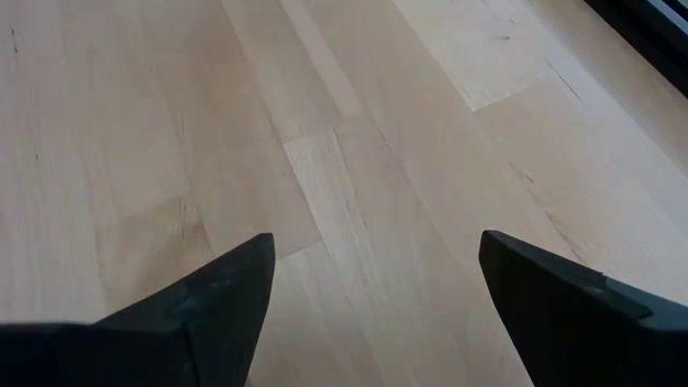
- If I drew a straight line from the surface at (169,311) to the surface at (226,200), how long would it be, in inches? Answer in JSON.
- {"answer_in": 4.5}
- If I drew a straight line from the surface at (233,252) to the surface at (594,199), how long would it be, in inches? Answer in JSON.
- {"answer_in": 6.4}
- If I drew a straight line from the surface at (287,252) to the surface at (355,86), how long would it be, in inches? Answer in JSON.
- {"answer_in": 3.8}
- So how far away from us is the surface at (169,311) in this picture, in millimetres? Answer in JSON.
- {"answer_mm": 61}
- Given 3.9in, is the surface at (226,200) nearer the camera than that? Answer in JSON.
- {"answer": false}
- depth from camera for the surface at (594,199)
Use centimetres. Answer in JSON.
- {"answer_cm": 16.5}
